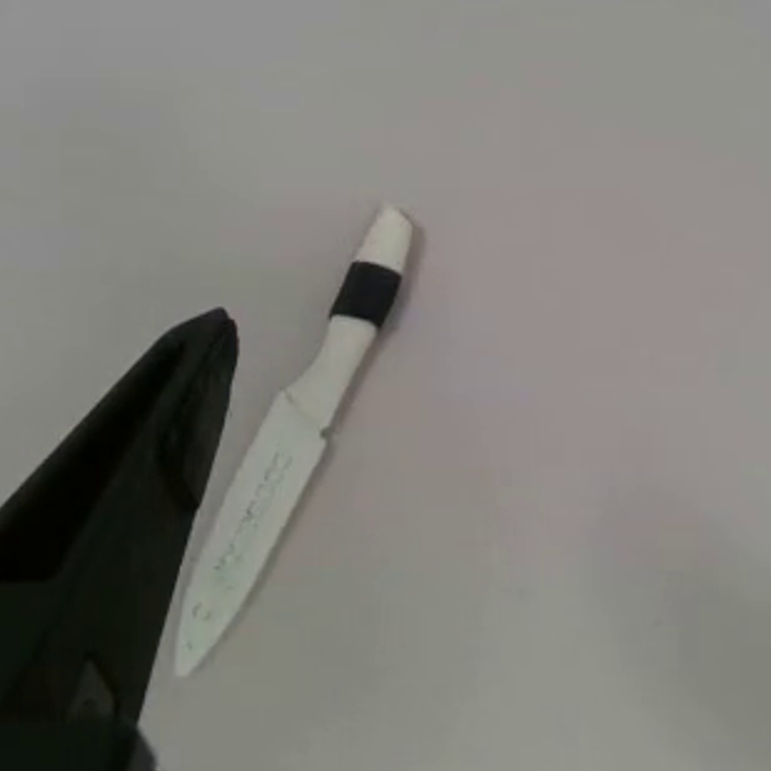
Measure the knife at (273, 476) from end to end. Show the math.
Physical size ≈ 19.4 cm
Edges: (175, 660), (411, 220)
Apparent size = √((411 − 175)² + (660 − 220)²) = 499 px
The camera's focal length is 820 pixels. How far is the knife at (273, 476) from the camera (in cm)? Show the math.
Depth = focal length × physical size ÷ apparent size = 820 × 19.4 ÷ 499 = 31.9 cm
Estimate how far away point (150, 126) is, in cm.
36.4
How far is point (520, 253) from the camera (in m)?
0.35
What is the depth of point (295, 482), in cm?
31.6
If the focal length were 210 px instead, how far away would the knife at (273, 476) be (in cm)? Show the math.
Depth = focal length × physical size ÷ apparent size = 210 × 19.4 ÷ 499 = 8.2 cm
